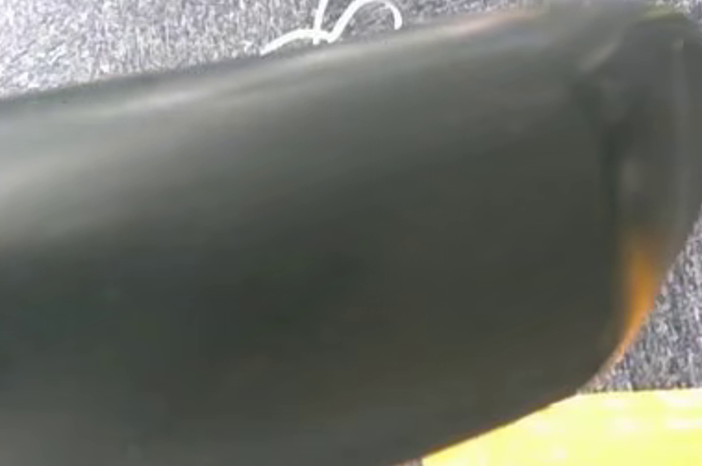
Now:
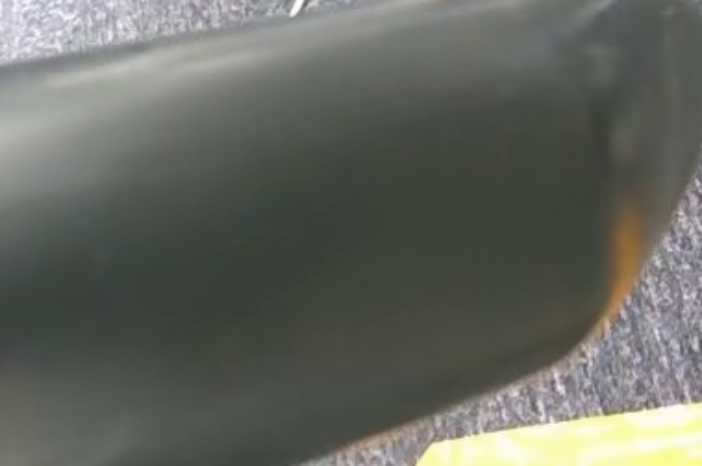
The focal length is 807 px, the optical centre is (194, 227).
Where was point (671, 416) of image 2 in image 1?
out of view
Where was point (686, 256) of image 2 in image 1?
out of view
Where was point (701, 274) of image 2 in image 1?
out of view
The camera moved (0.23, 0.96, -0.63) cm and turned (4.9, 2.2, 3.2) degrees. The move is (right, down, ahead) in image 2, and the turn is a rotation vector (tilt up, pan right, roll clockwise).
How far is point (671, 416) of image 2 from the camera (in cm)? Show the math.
Same point in image 1: out of view, so can't triangulate
Depth ≈ 43.9 cm
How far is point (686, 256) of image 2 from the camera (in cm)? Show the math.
Same point in image 1: out of view, so can't triangulate
Depth ≈ 43.0 cm
